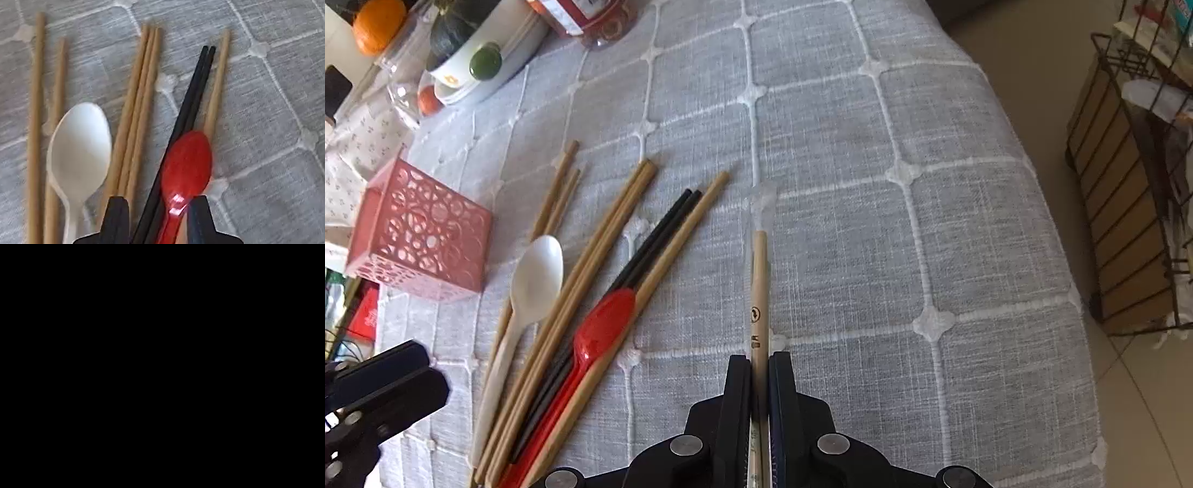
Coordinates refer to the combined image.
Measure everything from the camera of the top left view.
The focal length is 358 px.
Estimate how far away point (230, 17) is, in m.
0.249
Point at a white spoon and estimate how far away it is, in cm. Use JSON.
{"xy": [79, 143], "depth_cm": 19.9}
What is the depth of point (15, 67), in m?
0.220
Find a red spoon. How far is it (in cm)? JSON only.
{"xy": [184, 169], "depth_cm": 19.4}
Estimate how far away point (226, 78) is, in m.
0.232
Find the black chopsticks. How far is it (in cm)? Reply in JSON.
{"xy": [197, 96], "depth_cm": 22.3}
